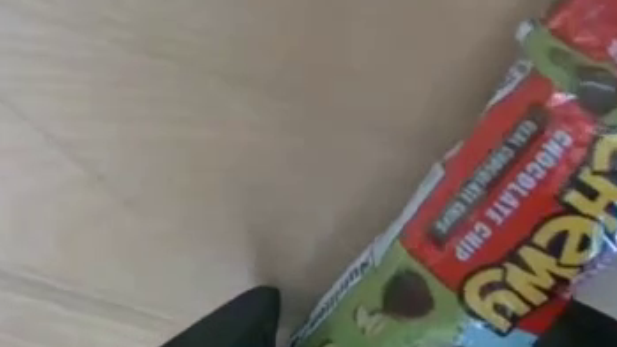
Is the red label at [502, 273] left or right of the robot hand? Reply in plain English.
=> To grasp the red label at [502, 273], the jaws have to slide right.
